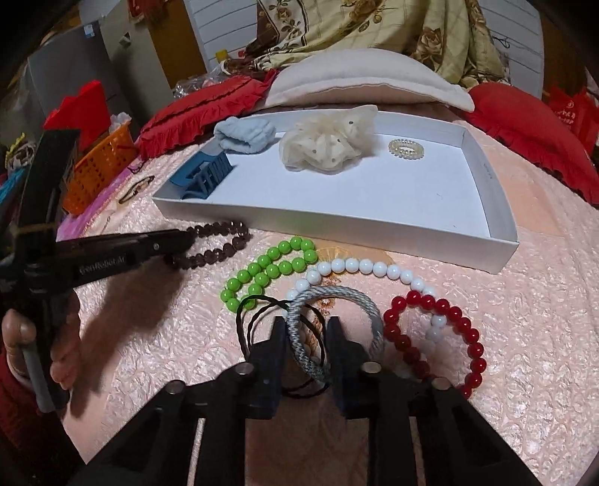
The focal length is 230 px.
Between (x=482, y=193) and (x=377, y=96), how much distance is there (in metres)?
0.271

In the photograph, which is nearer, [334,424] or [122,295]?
[334,424]

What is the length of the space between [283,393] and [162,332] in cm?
10.2

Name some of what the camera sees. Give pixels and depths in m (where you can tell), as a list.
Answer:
- orange basket [101,168]
- grey rope bracelet [337,295]
- white tray [337,219]: 0.143 m
- brown beads [225,243]: 0.175 m
- clear coil tie [406,148]

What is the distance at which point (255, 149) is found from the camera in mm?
264

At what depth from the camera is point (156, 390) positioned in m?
0.119

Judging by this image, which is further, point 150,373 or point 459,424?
point 150,373

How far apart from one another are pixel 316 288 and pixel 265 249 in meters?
0.057

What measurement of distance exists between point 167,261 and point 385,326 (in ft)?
0.608

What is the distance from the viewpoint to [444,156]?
0.691ft

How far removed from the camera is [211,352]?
5.17 inches

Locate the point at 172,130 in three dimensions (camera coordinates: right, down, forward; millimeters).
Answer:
(-252, -265, 342)

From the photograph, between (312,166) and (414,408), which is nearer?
(414,408)

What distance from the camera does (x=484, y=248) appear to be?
0.112 meters

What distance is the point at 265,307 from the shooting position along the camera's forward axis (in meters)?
0.143

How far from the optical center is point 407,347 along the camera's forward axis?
0.348 ft

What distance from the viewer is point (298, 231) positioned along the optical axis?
168 mm

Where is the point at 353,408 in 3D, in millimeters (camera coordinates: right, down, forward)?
(18, 48, 65)
